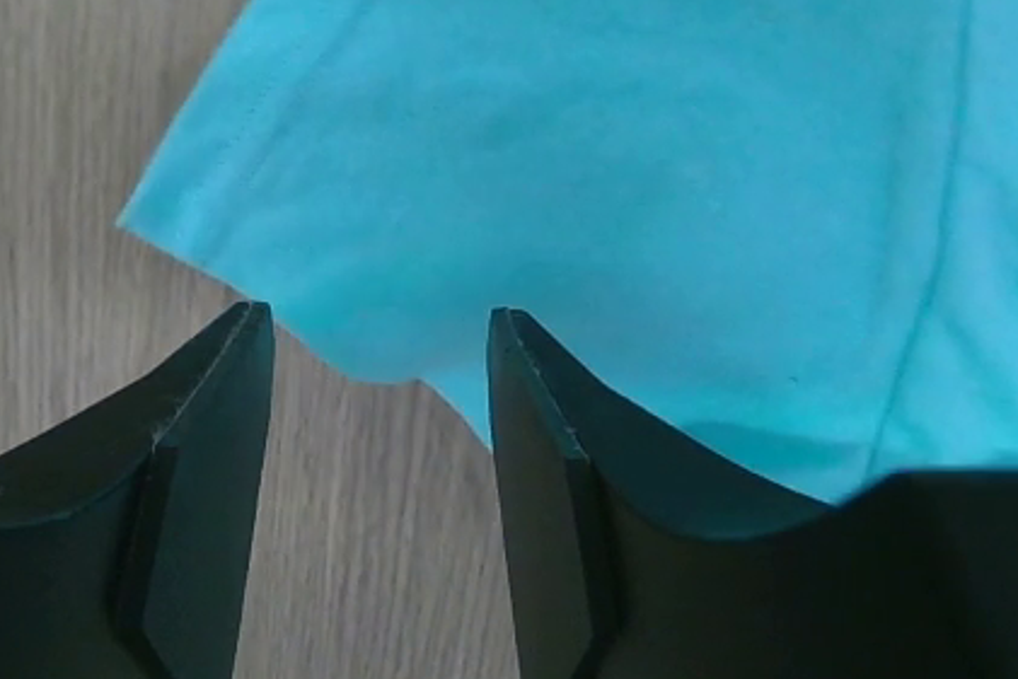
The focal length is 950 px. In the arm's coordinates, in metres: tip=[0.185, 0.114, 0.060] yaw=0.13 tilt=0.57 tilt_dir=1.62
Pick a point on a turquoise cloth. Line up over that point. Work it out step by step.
Turquoise cloth: pixel (712, 30)
Spot straight below the gripper: (364, 235)
Gap right in the image ≈ 0.068 m
Gap up in the image ≈ 0.043 m
Image right, in the arm's axes = (cos(yaw), sin(yaw)) = (cos(0.13), sin(0.13)) = (0.992, 0.130)
Image up, in the arm's axes = (-sin(yaw), cos(yaw)) = (-0.130, 0.992)
Move = gap right × image right + gap up × image up = 0.068 × (0.992, 0.130) + 0.043 × (-0.130, 0.992) = (0.062, 0.051) m
Target = tip + move = (0.185, 0.114) + (0.062, 0.051) = (0.247, 0.165) m
Length of the move = √(0.062² + 0.051²) = 0.080 m
Lined up to begin with (within 0.02 m)? 0.080 ≥ 0.02, so no
